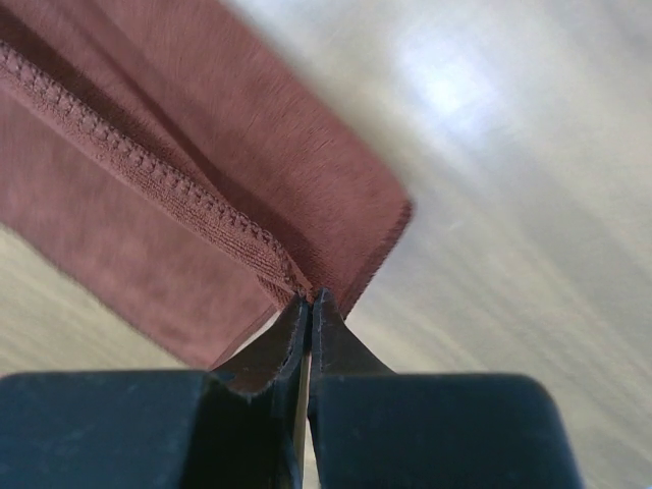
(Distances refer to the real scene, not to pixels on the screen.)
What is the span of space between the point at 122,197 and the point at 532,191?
205 millimetres

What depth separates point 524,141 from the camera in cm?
18.3

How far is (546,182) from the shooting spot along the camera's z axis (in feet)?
0.622

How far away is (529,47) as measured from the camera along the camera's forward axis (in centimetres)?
16.7

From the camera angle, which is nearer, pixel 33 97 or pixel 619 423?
pixel 33 97

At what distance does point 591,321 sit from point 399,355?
10.7 centimetres

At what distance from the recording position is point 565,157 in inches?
7.25

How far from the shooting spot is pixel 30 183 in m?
0.210

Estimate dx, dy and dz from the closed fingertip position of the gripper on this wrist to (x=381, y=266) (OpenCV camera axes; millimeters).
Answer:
(34, -9, 65)

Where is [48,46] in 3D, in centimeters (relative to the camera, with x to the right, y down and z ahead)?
(-12.7, -9.1, 18.1)

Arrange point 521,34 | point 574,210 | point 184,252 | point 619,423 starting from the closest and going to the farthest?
1. point 521,34
2. point 574,210
3. point 184,252
4. point 619,423

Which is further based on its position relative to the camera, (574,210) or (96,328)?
(96,328)

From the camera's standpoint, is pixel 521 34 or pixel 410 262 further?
pixel 410 262

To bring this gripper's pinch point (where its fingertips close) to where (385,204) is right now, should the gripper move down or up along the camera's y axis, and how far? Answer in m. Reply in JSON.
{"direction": "up", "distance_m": 0.040}

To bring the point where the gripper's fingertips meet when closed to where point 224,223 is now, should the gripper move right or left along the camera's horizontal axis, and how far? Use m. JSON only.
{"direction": "left", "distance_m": 0.044}

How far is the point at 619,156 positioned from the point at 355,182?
0.122 m

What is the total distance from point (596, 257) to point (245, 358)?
0.641 ft

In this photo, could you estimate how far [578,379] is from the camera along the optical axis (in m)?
0.236

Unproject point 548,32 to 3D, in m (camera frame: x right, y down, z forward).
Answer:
(0.091, -0.089, 0.164)

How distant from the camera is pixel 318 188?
7.81 inches

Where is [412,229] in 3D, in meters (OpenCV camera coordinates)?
(0.043, -0.009, 0.204)

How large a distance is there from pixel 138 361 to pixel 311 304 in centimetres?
18.3

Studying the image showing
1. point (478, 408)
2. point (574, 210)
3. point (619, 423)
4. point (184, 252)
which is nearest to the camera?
point (478, 408)

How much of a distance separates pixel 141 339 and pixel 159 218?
0.086m

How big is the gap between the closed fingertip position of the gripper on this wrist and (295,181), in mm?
72

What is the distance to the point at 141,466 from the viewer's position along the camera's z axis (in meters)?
0.029

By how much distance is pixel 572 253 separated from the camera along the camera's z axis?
0.667 ft
